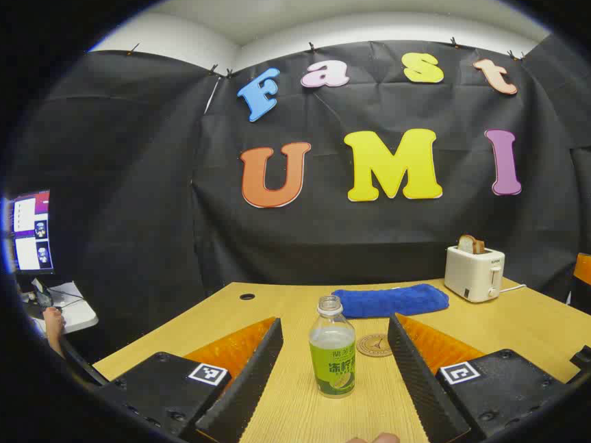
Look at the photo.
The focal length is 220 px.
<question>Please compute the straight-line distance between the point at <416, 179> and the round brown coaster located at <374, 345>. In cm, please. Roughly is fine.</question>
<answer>59</answer>
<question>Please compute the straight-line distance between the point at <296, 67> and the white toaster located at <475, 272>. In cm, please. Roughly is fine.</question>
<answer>122</answer>
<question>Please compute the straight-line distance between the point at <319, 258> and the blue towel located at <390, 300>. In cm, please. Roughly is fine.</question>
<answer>31</answer>
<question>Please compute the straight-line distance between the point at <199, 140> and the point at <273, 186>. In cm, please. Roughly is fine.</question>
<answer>51</answer>
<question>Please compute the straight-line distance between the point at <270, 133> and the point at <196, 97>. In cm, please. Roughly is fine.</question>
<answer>54</answer>
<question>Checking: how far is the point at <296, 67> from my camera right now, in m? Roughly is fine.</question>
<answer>0.83</answer>
